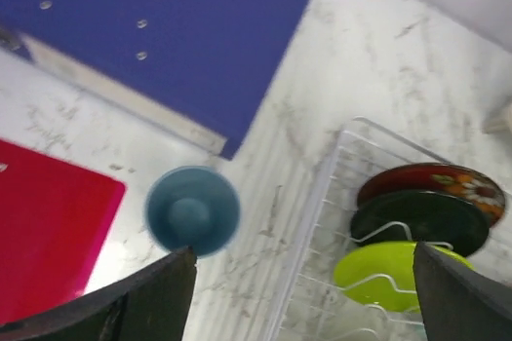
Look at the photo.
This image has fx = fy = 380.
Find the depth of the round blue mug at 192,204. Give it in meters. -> Approximately 0.414 m.
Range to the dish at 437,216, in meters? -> Approximately 0.401 m.
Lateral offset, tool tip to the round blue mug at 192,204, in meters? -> Left 0.123 m.
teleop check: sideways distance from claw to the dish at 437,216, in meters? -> Right 0.138 m.
